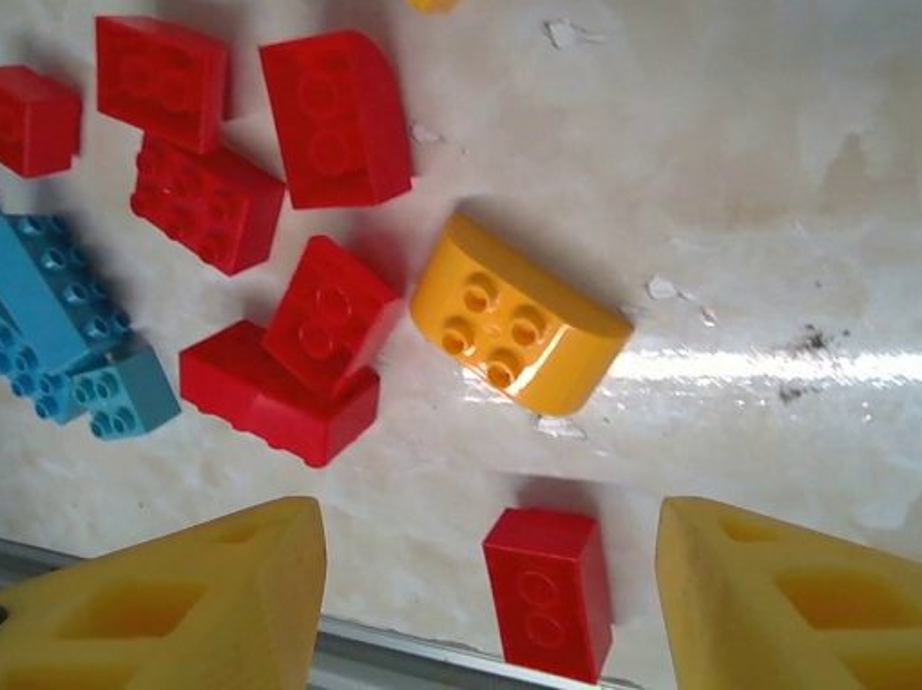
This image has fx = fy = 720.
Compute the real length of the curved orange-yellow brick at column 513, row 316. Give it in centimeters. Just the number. 5.9
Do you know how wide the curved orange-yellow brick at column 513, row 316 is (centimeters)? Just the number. 3.6
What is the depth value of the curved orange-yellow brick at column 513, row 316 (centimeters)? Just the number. 19.5
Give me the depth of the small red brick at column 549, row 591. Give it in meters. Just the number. 0.217
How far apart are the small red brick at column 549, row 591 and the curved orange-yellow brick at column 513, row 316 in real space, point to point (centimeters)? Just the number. 8.9
